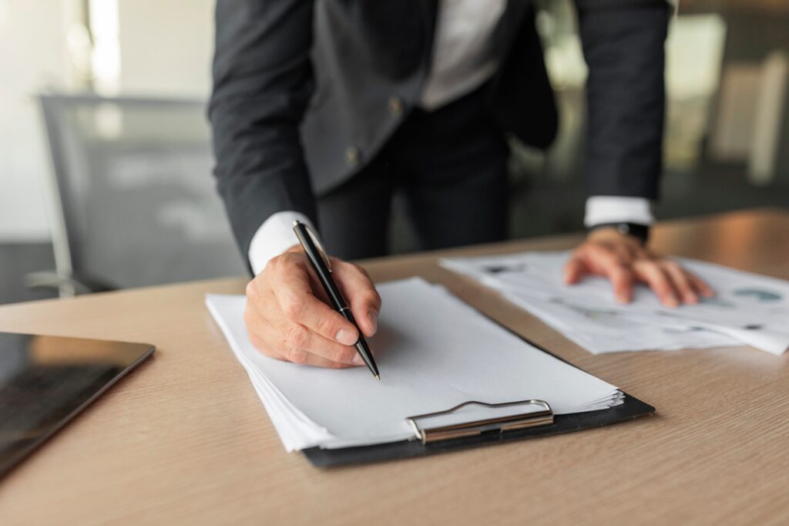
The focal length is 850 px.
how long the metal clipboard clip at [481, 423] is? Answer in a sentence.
That's around 8.9 cm.
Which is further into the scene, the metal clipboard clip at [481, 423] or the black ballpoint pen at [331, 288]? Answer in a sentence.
The black ballpoint pen is further away.
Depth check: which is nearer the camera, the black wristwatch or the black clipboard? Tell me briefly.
The black clipboard, by the look of it.
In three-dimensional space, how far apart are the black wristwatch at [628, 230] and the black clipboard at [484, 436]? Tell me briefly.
About 51.8 cm, straight-line.
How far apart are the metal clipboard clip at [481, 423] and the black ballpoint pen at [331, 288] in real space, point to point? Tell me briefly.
15.7 cm or so.
